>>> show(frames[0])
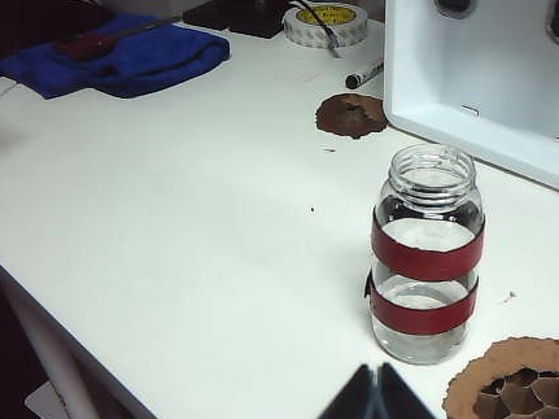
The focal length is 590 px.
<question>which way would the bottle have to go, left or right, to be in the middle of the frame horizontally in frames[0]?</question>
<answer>Left</answer>
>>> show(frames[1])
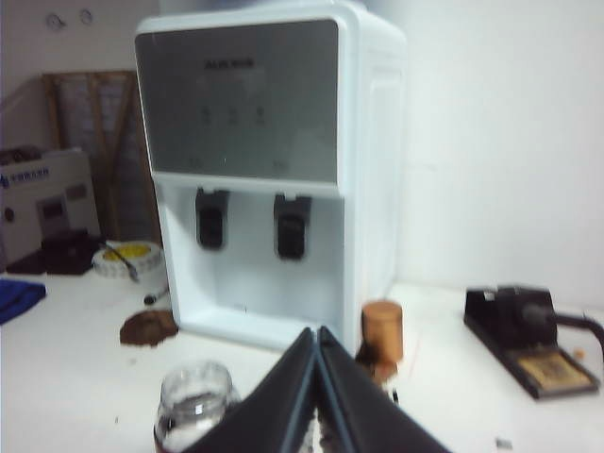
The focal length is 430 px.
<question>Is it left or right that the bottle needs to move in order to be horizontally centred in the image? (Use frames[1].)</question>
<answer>Right</answer>
